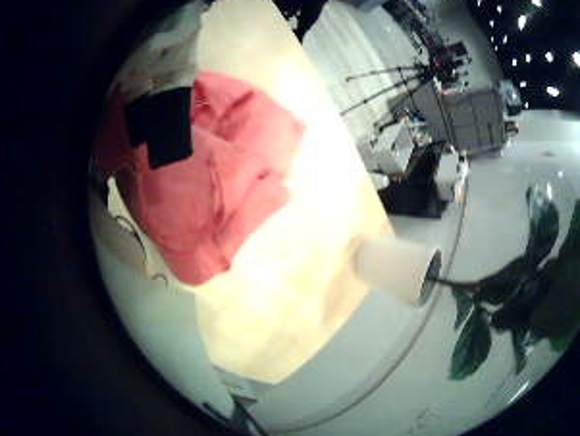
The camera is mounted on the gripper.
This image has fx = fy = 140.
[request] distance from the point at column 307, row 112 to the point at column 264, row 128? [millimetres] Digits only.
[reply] 161
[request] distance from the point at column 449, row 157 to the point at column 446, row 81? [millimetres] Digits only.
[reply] 1300
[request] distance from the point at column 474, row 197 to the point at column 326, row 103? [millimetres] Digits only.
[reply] 1381
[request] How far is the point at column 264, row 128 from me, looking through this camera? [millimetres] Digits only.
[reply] 210
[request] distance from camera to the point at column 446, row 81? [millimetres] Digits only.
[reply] 485
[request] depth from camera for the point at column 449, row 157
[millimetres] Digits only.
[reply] 544
